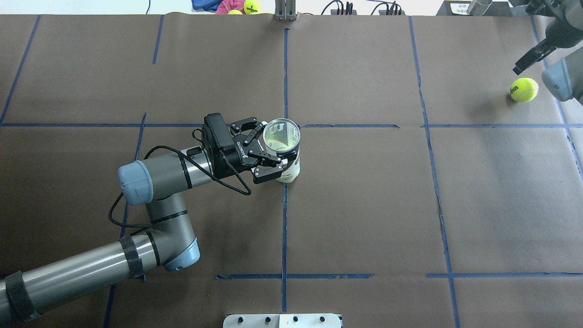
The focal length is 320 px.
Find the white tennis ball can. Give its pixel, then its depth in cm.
(282, 136), 74.0 cm
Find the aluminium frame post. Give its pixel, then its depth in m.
(285, 10), 0.990 m
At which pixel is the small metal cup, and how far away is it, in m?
(475, 7), 1.075 m
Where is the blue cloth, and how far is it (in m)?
(210, 5), 1.172 m
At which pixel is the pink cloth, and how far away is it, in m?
(225, 6), 1.160 m
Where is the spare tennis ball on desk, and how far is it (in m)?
(251, 7), 1.121 m
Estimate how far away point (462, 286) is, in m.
0.753
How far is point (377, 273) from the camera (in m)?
0.761
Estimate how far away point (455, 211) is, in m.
0.817
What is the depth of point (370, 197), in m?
0.826
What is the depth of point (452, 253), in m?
0.779
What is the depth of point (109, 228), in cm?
79.2
